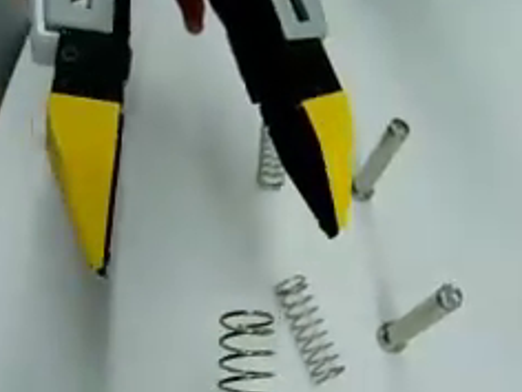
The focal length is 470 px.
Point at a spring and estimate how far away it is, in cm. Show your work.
Location: (301, 308)
Opposite edges: (287, 278), (329, 378)
Span in the image = sqrt((329 - 287)**2 + (378 - 278)**2) = 108 px
Actual span ~ 5.3 cm
Depth = focal length * actual span / span in the image = 470 * 5.3 / 108 = 23.1 cm
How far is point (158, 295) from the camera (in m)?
0.216
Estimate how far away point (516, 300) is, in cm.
24.6
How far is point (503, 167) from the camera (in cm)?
30.8
